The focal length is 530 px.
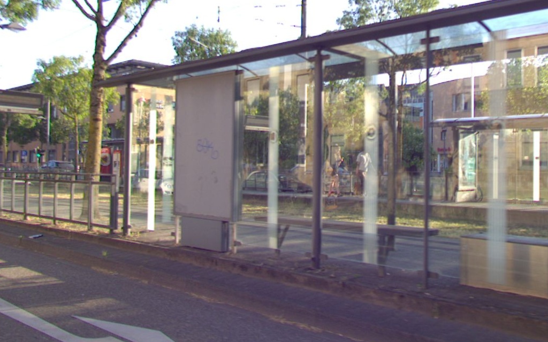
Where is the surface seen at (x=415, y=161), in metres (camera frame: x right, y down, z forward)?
(12.04, -0.76, 44.35)

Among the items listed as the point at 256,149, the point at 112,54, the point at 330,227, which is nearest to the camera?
the point at 112,54

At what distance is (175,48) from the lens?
2718 cm

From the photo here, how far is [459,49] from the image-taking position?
6.08 m

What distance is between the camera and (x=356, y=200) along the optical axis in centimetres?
1727

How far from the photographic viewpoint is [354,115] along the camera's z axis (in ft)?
118

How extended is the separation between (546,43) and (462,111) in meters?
67.6

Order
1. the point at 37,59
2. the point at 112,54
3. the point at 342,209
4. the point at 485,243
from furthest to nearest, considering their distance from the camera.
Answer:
the point at 37,59 > the point at 342,209 > the point at 112,54 > the point at 485,243

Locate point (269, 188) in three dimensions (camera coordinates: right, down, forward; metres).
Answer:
(-0.03, 0.19, 6.23)

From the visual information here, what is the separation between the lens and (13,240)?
32.9 feet

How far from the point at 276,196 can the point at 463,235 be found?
6.12 metres

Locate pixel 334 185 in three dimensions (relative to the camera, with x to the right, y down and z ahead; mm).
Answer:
(2148, 481, 18571)

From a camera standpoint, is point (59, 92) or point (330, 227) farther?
point (59, 92)

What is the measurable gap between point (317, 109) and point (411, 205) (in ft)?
34.7

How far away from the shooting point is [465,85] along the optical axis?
6804 centimetres

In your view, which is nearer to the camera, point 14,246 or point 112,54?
point 14,246

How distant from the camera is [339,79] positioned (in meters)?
7.70

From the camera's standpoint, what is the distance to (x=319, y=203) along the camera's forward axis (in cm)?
561

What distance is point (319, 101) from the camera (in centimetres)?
561

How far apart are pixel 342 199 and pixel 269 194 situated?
12140 millimetres

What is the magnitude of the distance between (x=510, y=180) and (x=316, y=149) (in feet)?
6.80

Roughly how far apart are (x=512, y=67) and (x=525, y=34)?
60.1 inches

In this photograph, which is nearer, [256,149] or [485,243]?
[485,243]
